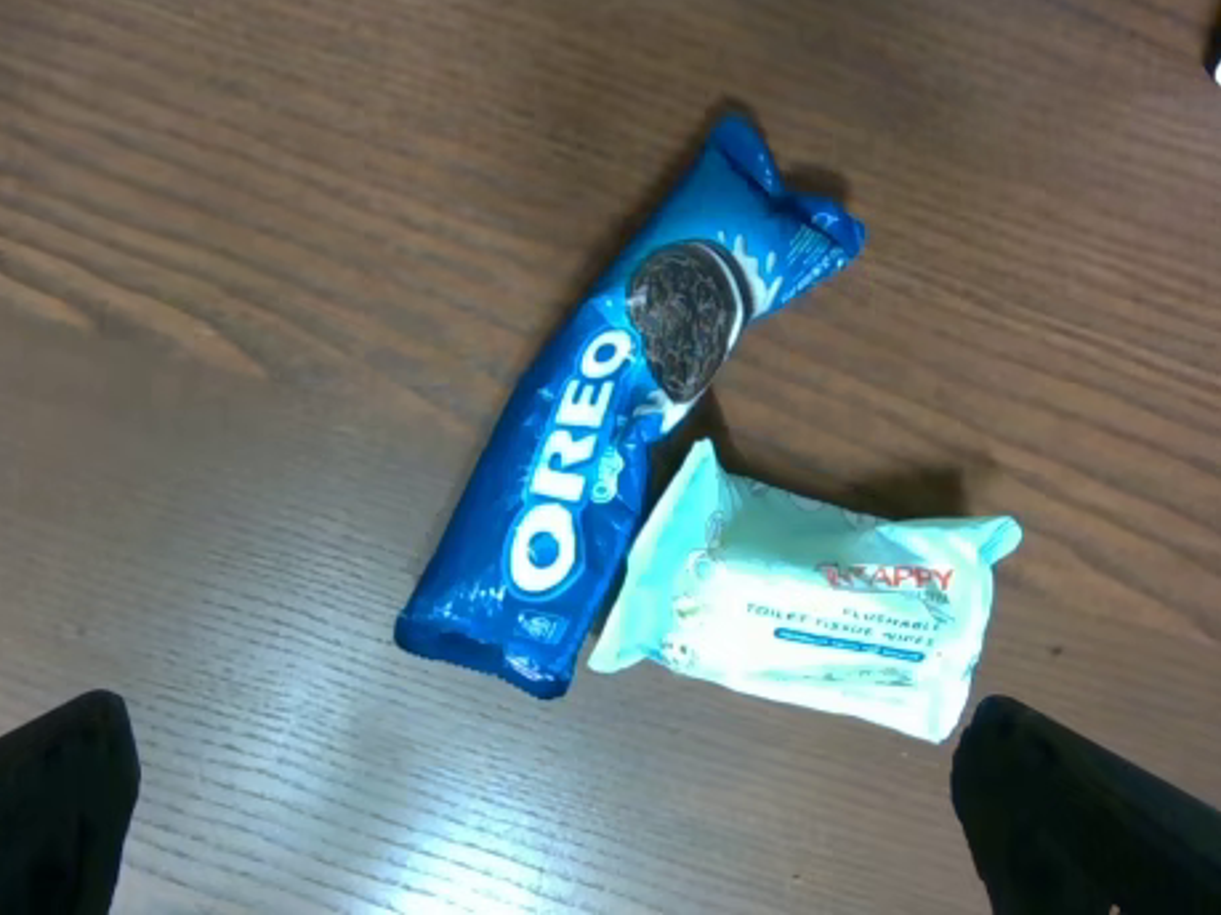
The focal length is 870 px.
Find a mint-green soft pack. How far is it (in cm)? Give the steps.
Position in the image: (815, 610)
Edges: (633, 550), (983, 640)
Size in the image = √((983 - 633)² + (640 - 550)²) = 361 px
Physical size ≈ 11.2 cm
Distance = focal length · physical size / size in the image = 870 · 11.2 / 361 = 27.0 cm
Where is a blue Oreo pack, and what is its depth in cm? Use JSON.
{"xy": [599, 477], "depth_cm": 26.8}
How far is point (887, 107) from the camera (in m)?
0.290
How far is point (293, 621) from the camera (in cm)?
29.8
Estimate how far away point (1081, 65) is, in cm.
29.1
